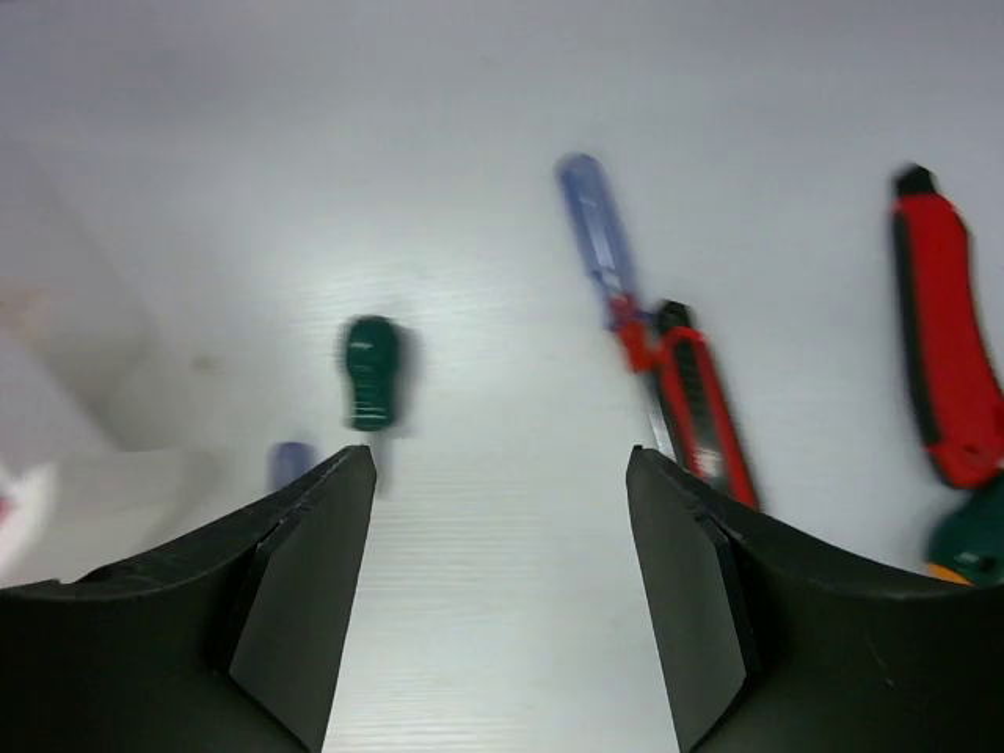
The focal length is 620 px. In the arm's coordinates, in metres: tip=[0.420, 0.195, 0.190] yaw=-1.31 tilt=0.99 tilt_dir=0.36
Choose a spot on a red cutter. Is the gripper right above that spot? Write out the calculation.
Red cutter: pixel (946, 338)
Where the gripper would land: (552, 455)
Error right in the image ≈ 0.189 m
Error up in the image ≈ 0.054 m
Image right, in the arm's axes = (cos(yaw), sin(yaw)) = (cos(-1.31), sin(-1.31)) = (0.258, -0.966)
Image up, in the arm's axes = (-sin(yaw), cos(yaw)) = (0.966, 0.258)
Move = error right × image right + error up × image up = 0.189 × (0.258, -0.966) + 0.054 × (0.966, 0.258) = (0.101, -0.169) m
New position = tip + move = (0.420, 0.195) + (0.101, -0.169) = (0.521, 0.026) m
Length of the move = √(0.101² + (-0.169)²) = 0.197 m
Lined up (within 0.02 m)? 0.197 ≥ 0.02, so no
